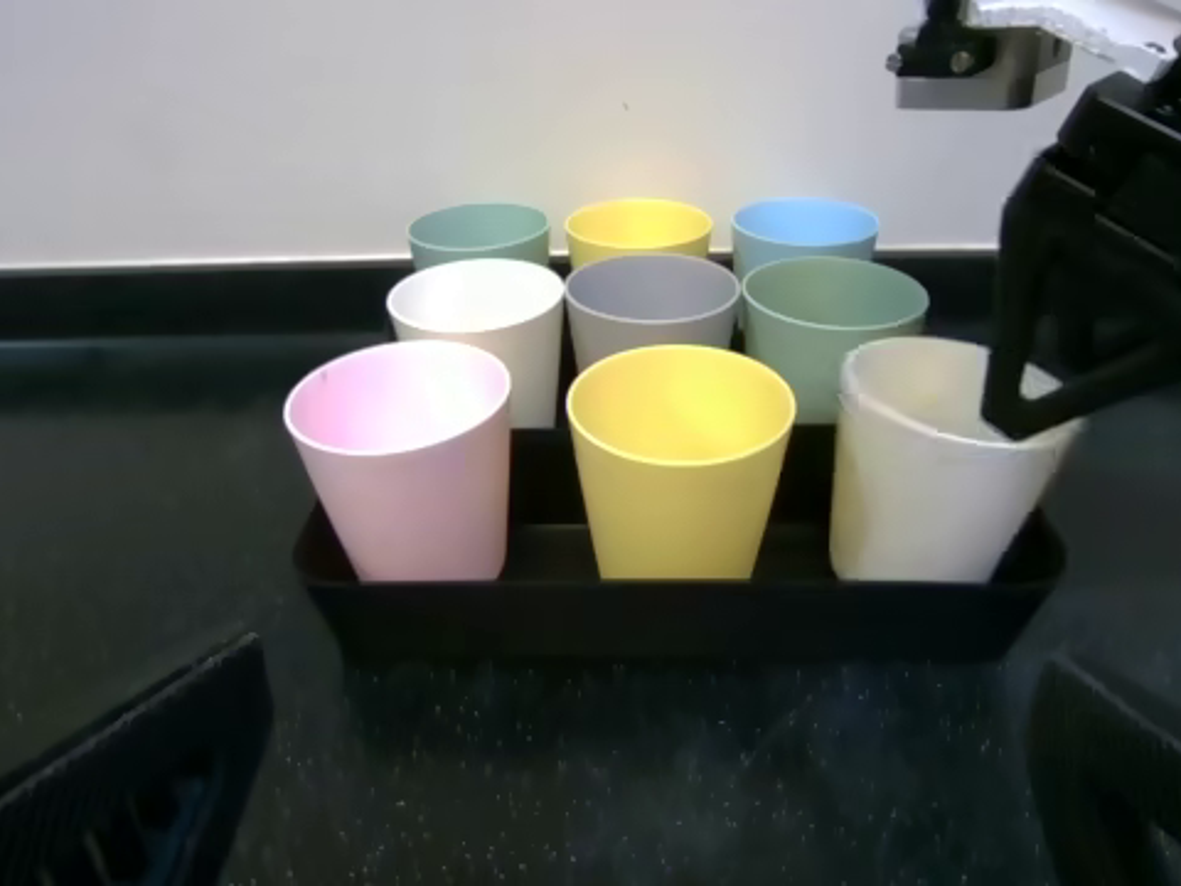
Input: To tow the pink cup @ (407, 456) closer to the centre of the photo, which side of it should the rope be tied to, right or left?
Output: Right
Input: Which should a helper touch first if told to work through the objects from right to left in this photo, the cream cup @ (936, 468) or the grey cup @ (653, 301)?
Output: The cream cup
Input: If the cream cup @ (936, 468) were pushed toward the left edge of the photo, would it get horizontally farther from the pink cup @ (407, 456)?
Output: No
